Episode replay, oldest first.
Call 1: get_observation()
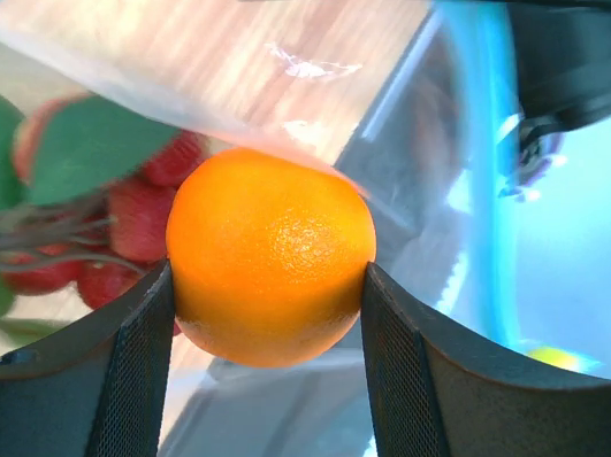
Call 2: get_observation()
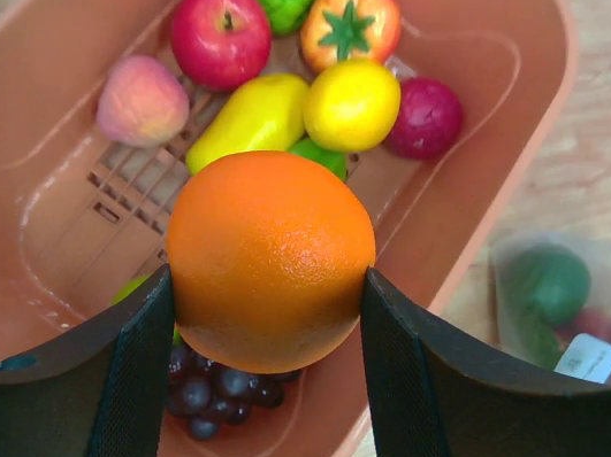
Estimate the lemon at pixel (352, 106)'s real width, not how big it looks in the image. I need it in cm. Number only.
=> 6.7
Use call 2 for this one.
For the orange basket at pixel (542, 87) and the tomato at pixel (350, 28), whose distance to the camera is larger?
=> tomato
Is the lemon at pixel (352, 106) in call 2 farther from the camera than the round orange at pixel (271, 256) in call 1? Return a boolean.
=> True
